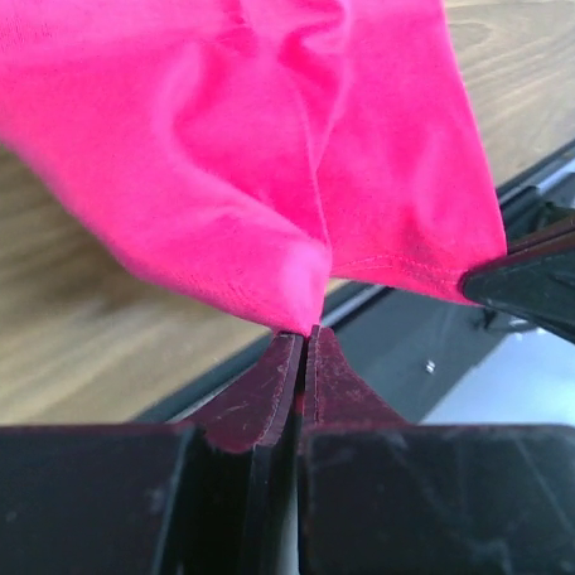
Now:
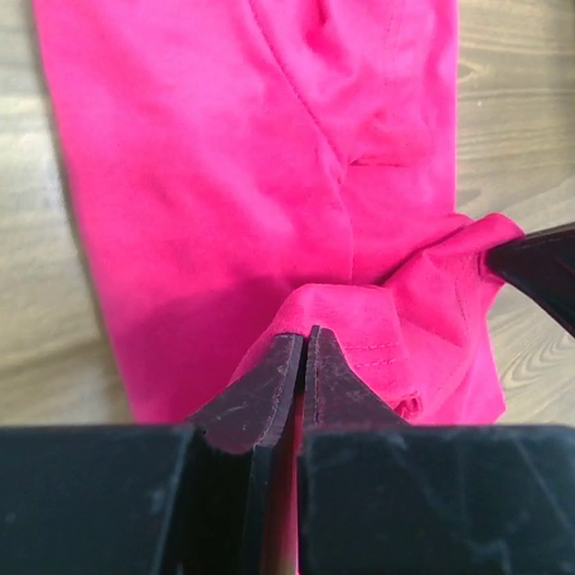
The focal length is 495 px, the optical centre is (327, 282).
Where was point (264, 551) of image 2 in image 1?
on the gripper
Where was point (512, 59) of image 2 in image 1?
out of view
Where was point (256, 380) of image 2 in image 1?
on the gripper
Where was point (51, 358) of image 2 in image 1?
out of view
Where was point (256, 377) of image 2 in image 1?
on the gripper
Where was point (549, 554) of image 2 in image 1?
on the gripper
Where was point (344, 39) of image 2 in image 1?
out of view
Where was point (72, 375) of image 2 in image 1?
out of view
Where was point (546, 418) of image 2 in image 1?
out of view
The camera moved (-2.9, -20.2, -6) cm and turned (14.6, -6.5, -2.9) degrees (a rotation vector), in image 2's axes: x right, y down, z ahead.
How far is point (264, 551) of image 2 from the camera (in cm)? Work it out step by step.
Same point in image 1: it moves with the camera, so can't triangulate
Estimated depth ≈ 6.8 cm
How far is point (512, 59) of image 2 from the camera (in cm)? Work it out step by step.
Same point in image 1: out of view, so can't triangulate
Estimated depth ≈ 31.8 cm
